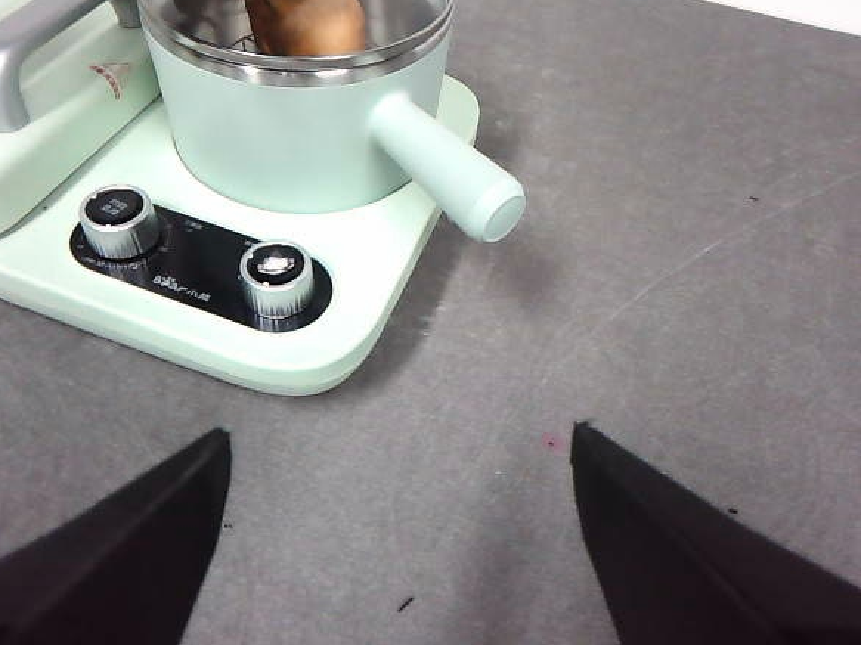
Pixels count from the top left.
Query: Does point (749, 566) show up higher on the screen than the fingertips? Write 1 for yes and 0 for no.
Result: 0.
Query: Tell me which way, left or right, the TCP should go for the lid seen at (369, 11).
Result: Left.
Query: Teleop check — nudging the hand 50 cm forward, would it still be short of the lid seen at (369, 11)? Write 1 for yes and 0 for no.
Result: 0
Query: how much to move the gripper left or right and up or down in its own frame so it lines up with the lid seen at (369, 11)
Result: 1.7 cm left, 8.2 cm up.
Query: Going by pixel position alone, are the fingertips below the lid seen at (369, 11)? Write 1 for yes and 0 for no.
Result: 1.
